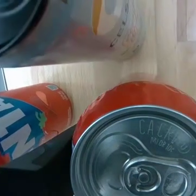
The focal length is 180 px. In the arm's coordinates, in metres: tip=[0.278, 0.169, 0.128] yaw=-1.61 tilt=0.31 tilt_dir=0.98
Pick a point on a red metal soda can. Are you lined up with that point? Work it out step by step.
Red metal soda can: at (146, 147)
Spot straight below the gripper: (139, 130)
Gap right in the picture ≈ 0.009 m
Gap up in the picture ≈ 0.006 m (measured parallel to the ground, though from here the point appears below the landing spot)
Picture right, in the arm's axes = (cos(yaw), sin(yaw)) = (cos(-1.61), sin(-1.61)) = (-0.039, -0.999)
Picture up, in the arm's axes = (-sin(yaw), cos(yaw)) = (0.999, -0.039)
Move = gap right × picture right + gap up × picture up = 0.009 × (-0.039, -0.999) + 0.006 × (0.999, -0.039) = (0.006, -0.009) m
Goal = tip + move = (0.278, 0.169) + (0.006, -0.009) = (0.284, 0.160) m
Length of the move = √(0.006² + (-0.009)²) = 0.011 m
Lined up (within 0.02 m)? 0.011 < 0.02, so yes
